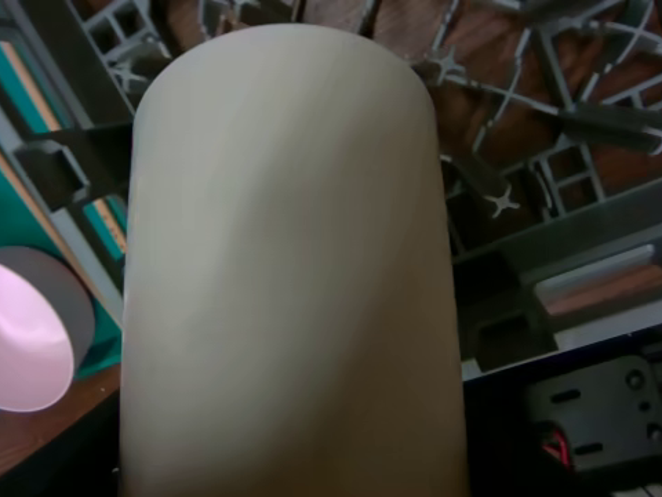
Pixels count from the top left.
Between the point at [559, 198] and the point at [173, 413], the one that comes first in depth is the point at [173, 413].
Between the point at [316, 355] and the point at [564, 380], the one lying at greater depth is the point at [564, 380].
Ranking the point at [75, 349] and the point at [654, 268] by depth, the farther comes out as the point at [75, 349].
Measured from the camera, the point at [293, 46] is 3.0 inches away.
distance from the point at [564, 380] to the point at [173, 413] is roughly 10.7 inches
